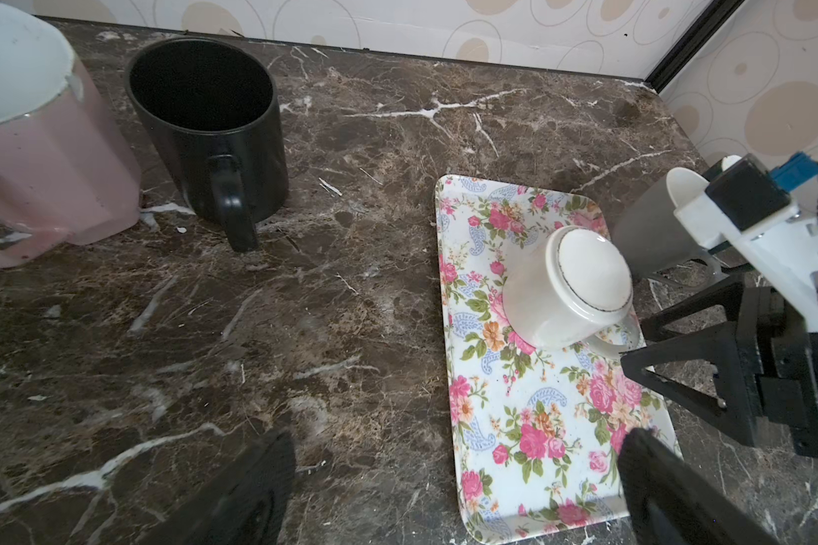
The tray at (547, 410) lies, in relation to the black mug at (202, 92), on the right side of it in the image.
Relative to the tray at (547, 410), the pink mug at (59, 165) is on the left in the image.
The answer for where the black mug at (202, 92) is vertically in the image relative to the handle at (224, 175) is up.
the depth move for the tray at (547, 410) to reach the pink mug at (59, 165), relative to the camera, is closer
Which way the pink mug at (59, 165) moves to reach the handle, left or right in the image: right.
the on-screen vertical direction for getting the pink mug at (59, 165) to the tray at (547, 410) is down
